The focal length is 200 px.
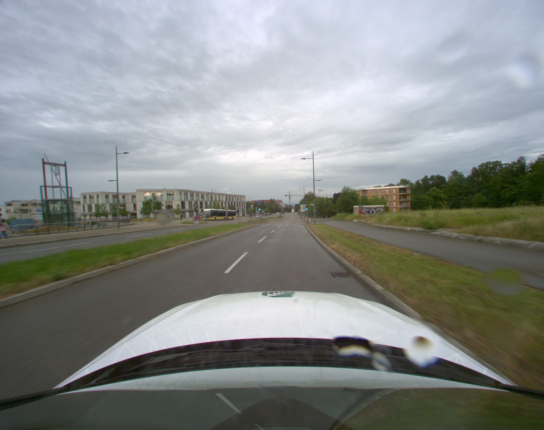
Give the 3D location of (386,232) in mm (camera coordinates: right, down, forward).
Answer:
(7087, 1165, 13056)

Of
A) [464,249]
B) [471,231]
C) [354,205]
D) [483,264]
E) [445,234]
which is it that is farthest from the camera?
[354,205]

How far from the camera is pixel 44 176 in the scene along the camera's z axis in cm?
3387

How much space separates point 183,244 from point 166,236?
147 inches

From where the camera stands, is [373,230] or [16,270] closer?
[16,270]

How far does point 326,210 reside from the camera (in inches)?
2612

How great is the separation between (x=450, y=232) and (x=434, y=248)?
13.9 feet

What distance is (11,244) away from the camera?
11.2 m

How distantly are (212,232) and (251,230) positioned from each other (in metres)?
4.84

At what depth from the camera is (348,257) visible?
6484mm

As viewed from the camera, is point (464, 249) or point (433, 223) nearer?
point (464, 249)

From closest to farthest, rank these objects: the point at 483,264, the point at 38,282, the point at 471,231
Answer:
1. the point at 38,282
2. the point at 483,264
3. the point at 471,231

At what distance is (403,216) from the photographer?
16.0 m

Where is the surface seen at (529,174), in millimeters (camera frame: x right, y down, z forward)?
(99374, -15136, 79718)

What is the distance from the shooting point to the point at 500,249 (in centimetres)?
642

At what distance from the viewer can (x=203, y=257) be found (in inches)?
284

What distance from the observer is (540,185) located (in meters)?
71.4

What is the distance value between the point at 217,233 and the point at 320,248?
8.54 m

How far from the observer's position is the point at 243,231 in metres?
17.6

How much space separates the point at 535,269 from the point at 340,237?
7.20m

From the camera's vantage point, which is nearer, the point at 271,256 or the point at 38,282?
the point at 38,282

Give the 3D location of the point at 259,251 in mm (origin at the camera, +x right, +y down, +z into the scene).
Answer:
(-651, 1513, 8236)

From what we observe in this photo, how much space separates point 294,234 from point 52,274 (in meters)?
11.6
